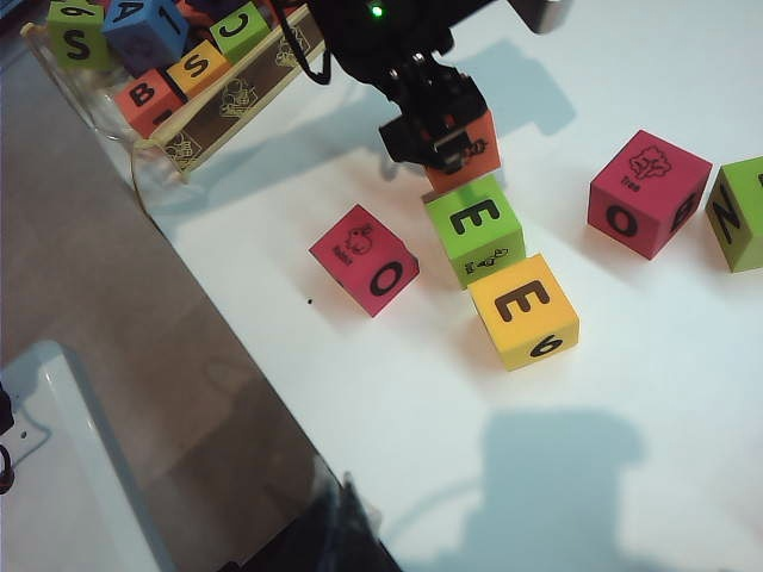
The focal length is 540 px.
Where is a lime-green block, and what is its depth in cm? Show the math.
Location: (478, 227)
Opposite edges: (444, 245), (514, 213)
Size in pixels = sqrt((514 - 444)^2 + (245 - 213)^2) = 77 px
Real size: about 5.0 cm
Distance = focal length * real size / size in pixels = 540 * 5.0 / 77 = 35.1 cm
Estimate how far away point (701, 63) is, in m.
0.419
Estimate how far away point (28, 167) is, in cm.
187.6
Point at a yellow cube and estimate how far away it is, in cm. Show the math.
Location: (531, 321)
Opposite edges: (504, 268), (548, 354)
Size in pixels = sqrt((548 - 504)^2 + (354 - 268)^2) = 97 px
Real size: about 6.1 cm
Distance = focal length * real size / size in pixels = 540 * 6.1 / 97 = 34.0 cm
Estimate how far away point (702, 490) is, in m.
0.305
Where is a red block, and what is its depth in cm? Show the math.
Location: (647, 191)
Opposite edges: (618, 239), (673, 146)
Size in pixels = sqrt((673 - 618)^2 + (239 - 146)^2) = 108 px
Real size: about 6.7 cm
Distance = focal length * real size / size in pixels = 540 * 6.7 / 108 = 33.5 cm
